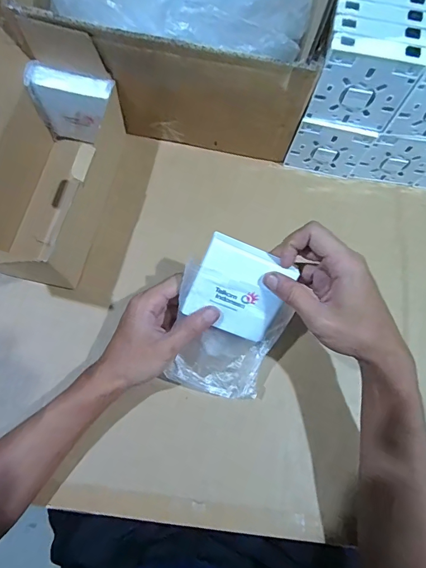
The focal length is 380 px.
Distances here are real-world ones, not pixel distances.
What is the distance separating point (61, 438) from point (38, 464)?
30mm

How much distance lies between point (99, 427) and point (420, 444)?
11.82 inches

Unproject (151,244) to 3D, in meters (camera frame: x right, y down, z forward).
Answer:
(-0.075, -0.047, 0.457)

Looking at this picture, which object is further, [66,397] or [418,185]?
[418,185]

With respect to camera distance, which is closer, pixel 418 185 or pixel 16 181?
pixel 16 181

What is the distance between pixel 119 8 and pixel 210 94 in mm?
116

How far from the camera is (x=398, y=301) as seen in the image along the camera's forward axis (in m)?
0.465

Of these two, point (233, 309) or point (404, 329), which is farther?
point (404, 329)

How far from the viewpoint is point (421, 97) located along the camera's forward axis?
372 millimetres

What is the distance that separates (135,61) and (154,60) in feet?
0.067

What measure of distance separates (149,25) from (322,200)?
0.925 feet

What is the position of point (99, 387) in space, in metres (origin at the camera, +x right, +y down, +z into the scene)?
(-0.106, 0.096, 0.348)

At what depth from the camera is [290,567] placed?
443 millimetres

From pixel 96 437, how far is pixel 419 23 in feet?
1.664

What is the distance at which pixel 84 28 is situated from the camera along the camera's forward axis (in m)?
0.361

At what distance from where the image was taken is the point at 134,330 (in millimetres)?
356

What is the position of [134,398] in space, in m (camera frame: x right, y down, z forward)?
(-0.084, 0.122, 0.398)

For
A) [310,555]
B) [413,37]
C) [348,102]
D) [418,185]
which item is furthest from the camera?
[418,185]

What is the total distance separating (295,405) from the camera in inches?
16.29

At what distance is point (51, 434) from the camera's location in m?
0.342

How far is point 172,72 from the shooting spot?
398 millimetres

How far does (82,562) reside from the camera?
0.441m

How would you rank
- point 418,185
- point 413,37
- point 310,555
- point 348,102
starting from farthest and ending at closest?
point 418,185 > point 310,555 > point 348,102 > point 413,37
